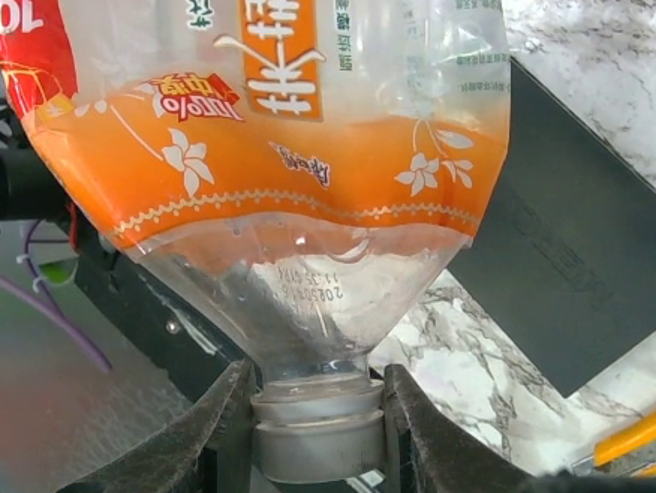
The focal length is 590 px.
Camera distance of pixel (51, 430)?
A) 12.6 in
B) 24.9 in
B)
Length of the straight line joining pixel (399, 47) and pixel (646, 3)?
A) 1.9 in
B) 3.9 in
C) 8.3 in
C)
How far is it from pixel (514, 339) over to pixel (21, 331)?
A) 21.5 in
B) 9.9 in
A)
